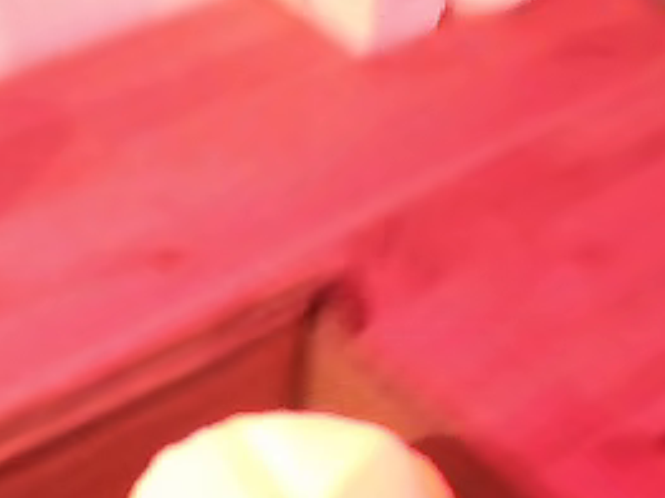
Q: I want to know how far pixel (615, 130) is from the camera.
A: Approx. 56.9 cm
Q: Which one's further back, pixel (274, 206) or pixel (398, 36)?
A: Pixel (398, 36)
Q: In three-dimensional space, how far apart are pixel (274, 206) and pixel (39, 13)?
A: Approx. 15.7 cm
